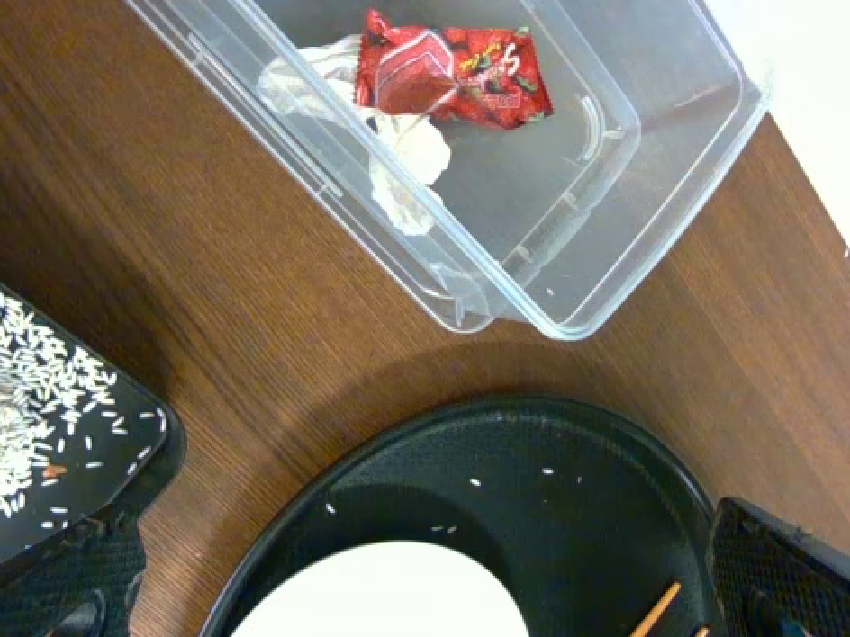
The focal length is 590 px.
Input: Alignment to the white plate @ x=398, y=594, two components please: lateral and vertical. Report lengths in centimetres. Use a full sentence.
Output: Move the gripper 1.8 centimeters to the left and 20.4 centimeters down.
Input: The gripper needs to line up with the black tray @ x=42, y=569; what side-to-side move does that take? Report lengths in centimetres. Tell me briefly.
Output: For the black tray @ x=42, y=569: 4.8 centimeters to the left.
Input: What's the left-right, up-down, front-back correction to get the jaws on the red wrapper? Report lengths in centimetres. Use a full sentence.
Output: Move 1.2 centimeters to the right, 5.7 centimeters up and 26.3 centimeters forward.
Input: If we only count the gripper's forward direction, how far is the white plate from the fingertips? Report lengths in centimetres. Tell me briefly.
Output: Approx. 15.4 centimeters.
